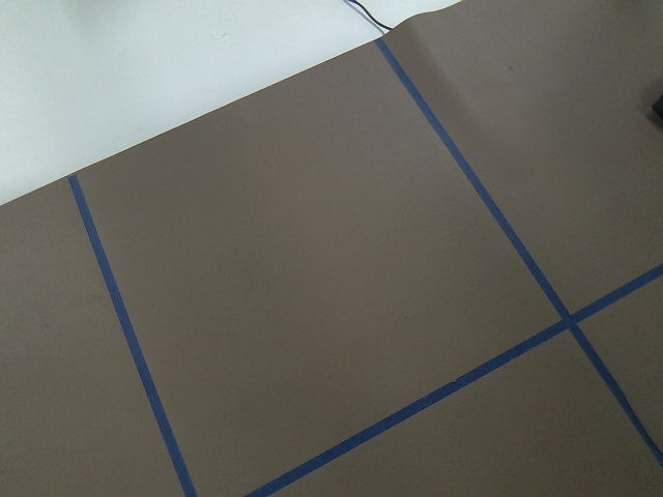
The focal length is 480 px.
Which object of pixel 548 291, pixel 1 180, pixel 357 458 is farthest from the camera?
pixel 1 180

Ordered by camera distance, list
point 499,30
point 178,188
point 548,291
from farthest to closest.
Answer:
point 499,30
point 178,188
point 548,291

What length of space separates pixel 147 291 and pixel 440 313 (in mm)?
306

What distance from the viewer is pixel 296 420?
464mm

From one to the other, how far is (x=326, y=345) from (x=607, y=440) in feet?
0.916

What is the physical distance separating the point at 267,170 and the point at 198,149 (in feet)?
0.283

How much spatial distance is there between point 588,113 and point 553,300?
233 mm

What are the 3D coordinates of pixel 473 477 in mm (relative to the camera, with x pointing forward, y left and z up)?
(444, -131, -209)

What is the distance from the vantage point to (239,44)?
28.73 inches

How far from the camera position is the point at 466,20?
1.987ft

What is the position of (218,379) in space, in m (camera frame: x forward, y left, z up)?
(0.478, 0.113, -0.127)

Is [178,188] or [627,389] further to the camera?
[178,188]

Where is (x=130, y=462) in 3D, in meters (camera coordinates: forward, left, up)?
(0.456, 0.191, -0.200)

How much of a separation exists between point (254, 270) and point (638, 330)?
39.5cm

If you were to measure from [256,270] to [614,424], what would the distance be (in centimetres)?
38.1

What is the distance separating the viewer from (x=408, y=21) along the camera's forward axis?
605 mm

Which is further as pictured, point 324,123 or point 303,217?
point 324,123

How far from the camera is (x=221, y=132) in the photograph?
1.853 ft

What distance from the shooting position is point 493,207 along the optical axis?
1.726 feet

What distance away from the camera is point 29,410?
1.552 ft

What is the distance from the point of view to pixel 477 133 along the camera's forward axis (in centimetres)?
55.5

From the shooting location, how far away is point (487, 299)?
49.5 cm

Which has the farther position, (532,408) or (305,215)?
(305,215)
